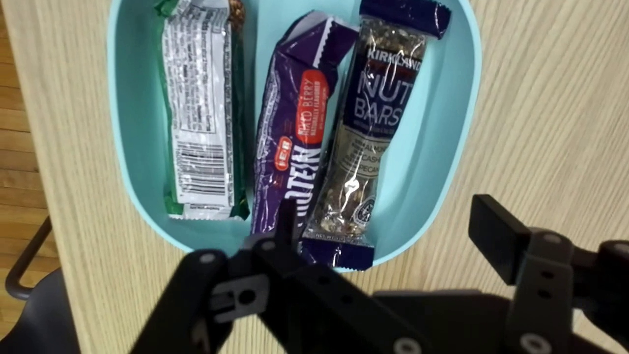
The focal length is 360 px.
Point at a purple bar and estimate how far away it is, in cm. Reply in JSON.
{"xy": [290, 128], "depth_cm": 17.5}
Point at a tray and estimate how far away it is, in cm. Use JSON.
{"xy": [437, 152], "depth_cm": 21.0}
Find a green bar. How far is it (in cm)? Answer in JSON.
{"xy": [201, 108], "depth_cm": 18.0}
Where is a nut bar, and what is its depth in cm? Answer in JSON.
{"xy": [368, 123], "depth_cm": 18.8}
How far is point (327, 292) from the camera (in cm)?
8.6
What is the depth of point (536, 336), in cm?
7.1
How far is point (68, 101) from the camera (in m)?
0.21
